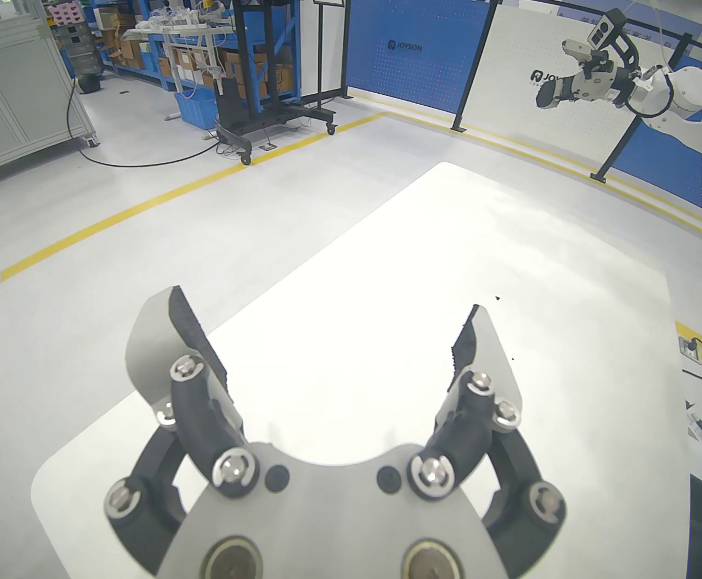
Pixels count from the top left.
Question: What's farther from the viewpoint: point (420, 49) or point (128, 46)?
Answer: point (128, 46)

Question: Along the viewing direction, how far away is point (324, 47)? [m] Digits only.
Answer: 2.68

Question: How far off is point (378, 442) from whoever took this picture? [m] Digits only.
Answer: 0.27

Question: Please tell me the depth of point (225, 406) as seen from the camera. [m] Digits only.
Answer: 0.08

